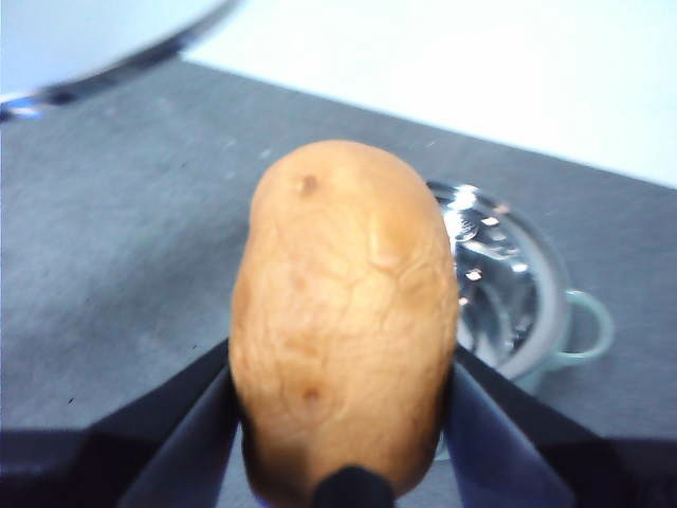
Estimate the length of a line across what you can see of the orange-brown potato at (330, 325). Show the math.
True span ≈ 4.7 cm
Opposite edges: (231, 318), (455, 334)
Span in the image = √((455 - 231)² + (334 - 318)²) = 225 px
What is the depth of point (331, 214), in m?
0.092
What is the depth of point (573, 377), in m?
0.475
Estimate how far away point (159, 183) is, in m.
0.673
